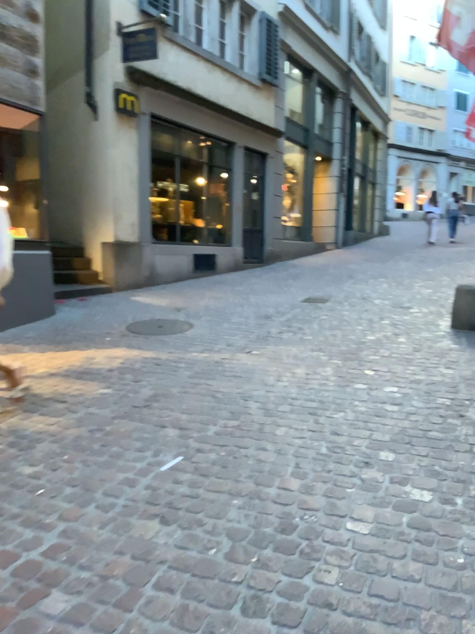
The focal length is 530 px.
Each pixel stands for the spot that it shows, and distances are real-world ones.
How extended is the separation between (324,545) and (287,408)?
4.35ft

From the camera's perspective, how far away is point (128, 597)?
1660mm

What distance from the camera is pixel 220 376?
3.87m

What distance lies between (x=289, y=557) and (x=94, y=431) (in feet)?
4.96

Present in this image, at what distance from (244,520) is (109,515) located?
55 centimetres

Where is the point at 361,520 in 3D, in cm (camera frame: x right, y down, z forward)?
(47, 80, 202)

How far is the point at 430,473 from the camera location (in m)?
2.33

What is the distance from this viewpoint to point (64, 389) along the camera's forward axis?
366cm

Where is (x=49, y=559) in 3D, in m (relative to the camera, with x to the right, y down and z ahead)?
(-0.65, 0.87, 1.86)

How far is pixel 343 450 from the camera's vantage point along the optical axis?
2604 mm

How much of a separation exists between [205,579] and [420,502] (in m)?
0.93

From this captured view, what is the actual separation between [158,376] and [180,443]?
3.96 feet

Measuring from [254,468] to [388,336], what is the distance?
8.57 feet

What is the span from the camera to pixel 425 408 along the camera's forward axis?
120 inches

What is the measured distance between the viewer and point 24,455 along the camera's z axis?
2.68 m

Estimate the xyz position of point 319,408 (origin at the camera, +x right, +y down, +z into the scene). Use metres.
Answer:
(0.49, 0.59, 3.16)

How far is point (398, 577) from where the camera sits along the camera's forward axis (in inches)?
67.2

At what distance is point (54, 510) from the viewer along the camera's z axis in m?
2.17
